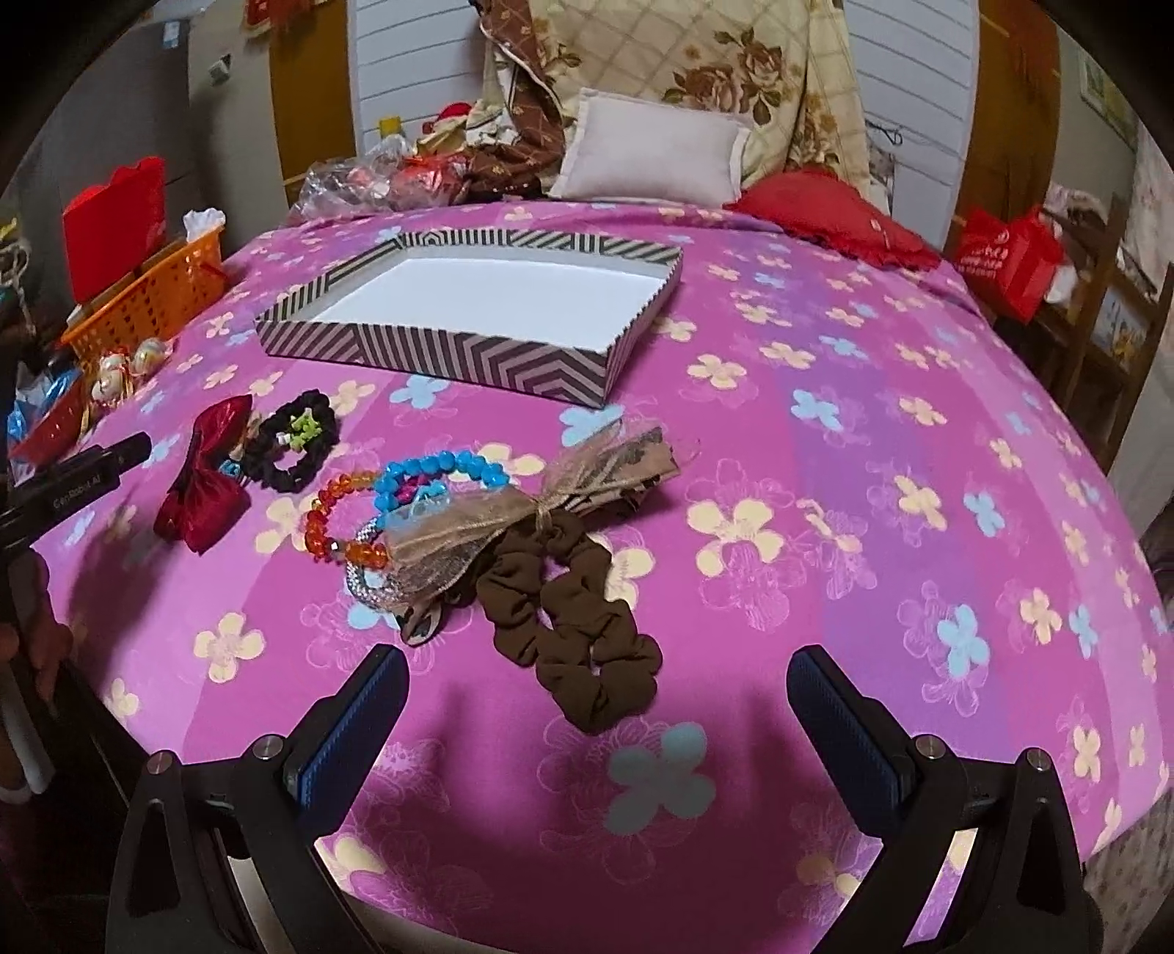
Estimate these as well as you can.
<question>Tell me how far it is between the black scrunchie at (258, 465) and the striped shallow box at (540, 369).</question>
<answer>6.8 inches</answer>
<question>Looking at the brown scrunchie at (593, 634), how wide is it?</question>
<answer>1.7 inches</answer>
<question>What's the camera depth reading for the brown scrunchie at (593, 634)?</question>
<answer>5.8 inches</answer>
